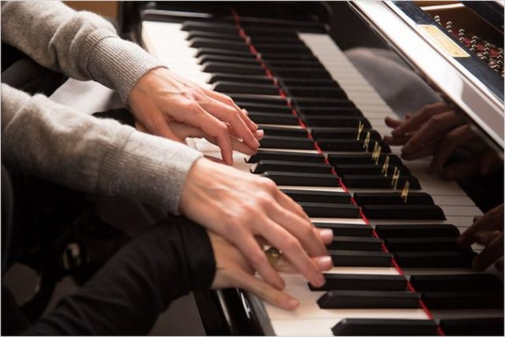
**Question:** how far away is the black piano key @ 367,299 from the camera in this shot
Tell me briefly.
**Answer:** I'd say 1.03m.

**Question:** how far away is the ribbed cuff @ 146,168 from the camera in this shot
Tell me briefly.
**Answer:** I'd say 1.04m.

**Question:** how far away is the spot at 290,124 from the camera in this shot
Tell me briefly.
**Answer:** I'd say 1.33m.

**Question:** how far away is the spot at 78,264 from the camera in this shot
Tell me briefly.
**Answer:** I'd say 1.55m.

